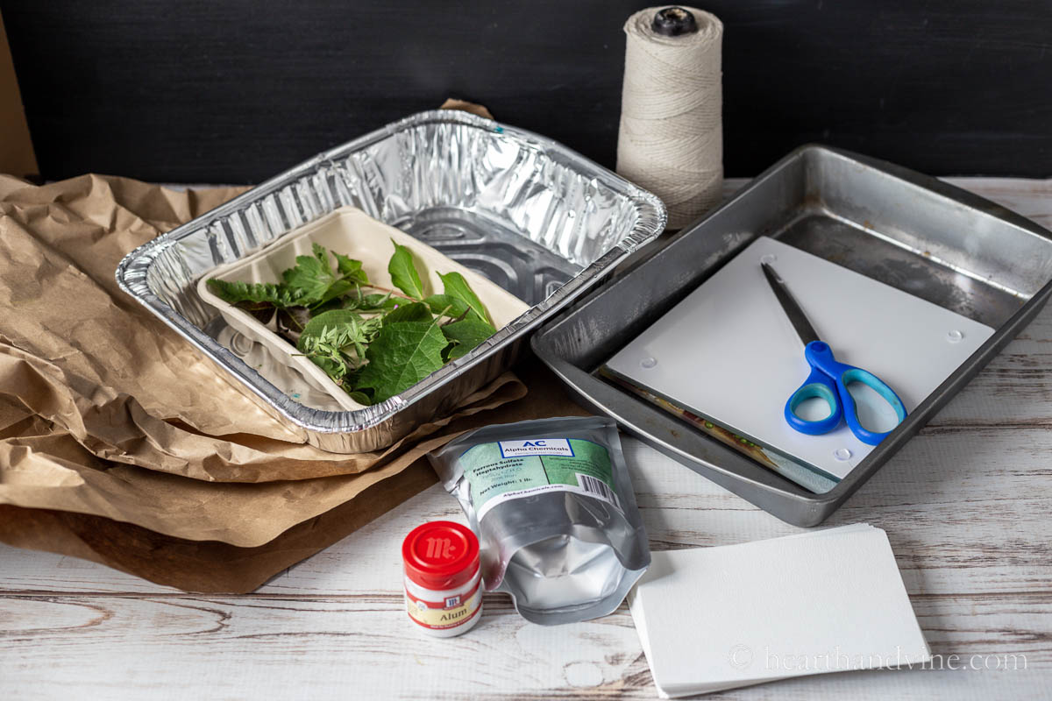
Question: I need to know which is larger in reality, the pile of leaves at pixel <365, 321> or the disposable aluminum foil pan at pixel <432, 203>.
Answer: disposable aluminum foil pan

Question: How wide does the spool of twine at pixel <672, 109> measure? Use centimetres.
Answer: 7.6

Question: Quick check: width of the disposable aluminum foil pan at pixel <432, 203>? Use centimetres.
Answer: 22.8

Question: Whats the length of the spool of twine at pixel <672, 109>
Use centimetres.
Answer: 16.8

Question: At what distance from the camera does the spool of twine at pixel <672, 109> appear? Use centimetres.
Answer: 111.4

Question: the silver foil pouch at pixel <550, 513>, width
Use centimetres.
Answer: 13.8

